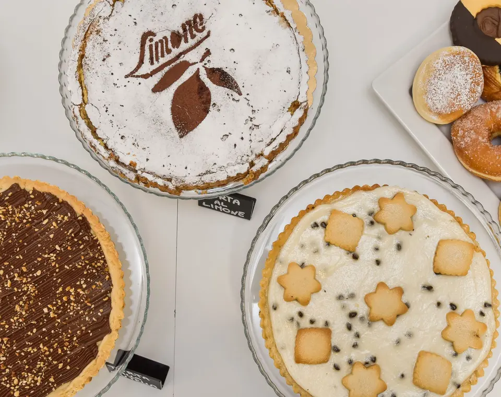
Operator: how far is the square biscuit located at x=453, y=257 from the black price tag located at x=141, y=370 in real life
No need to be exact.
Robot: 40 centimeters.
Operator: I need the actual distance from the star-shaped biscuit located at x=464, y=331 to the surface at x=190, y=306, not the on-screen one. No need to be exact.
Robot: 34 centimeters.
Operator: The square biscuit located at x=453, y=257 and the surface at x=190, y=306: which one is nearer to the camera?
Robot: The square biscuit located at x=453, y=257.
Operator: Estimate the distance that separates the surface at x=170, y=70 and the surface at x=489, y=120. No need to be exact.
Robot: 40 centimeters.
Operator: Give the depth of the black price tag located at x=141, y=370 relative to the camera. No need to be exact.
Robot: 74 centimeters.
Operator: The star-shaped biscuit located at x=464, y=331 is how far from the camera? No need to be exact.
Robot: 65 centimeters.
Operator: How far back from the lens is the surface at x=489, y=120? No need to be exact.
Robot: 74 centimeters.
